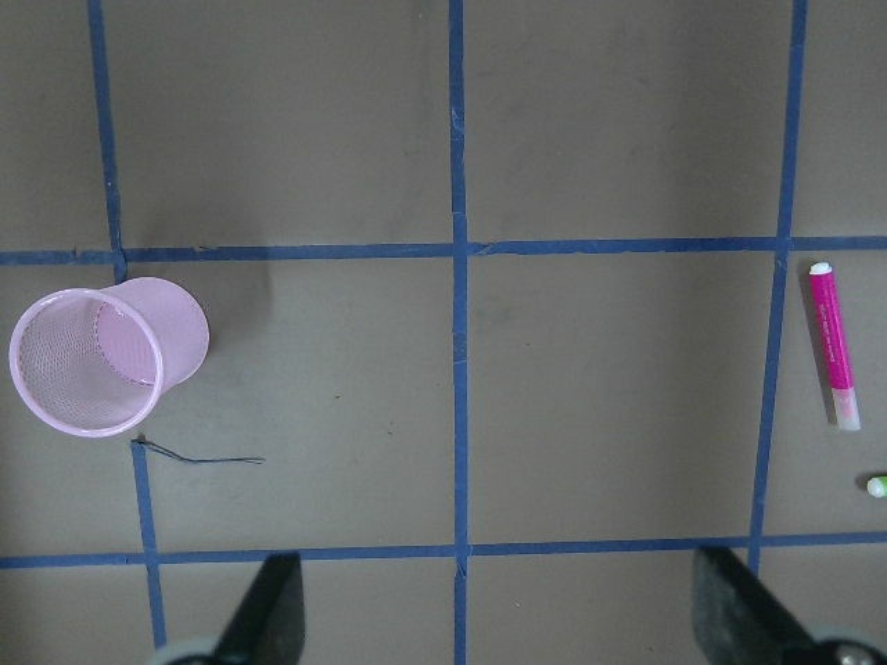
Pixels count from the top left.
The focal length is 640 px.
Say the depth of the pink pen at (835, 348). Tell me briefly. Approximately 48.3 cm.
Say the depth of the cup at (104, 358). Tell me briefly. Approximately 46.6 cm.
Identify whether the pink pen at (835, 348) is left or right of the gripper in the image. Tell me briefly. Looks like right.
Does the end effector need a leftward or rightward shift to align with the cup at (104, 358)? Tell me briefly. From what I can see, left.
